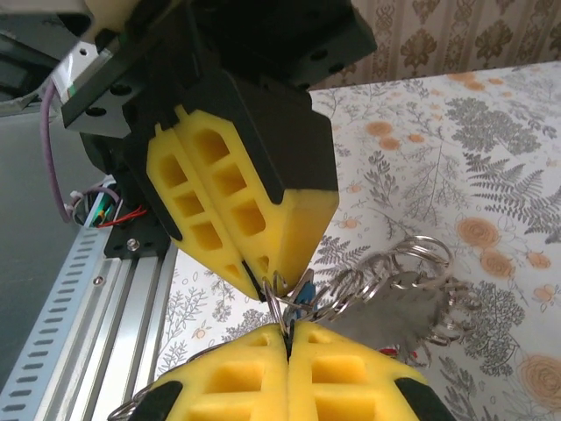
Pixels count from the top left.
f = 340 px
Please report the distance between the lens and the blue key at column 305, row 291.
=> 123 mm.
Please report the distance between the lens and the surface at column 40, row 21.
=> 84 mm.
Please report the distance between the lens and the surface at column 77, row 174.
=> 504 mm.
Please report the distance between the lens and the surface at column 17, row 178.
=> 514 mm.
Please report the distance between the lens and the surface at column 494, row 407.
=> 243 mm.
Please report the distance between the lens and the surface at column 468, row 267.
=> 326 mm.
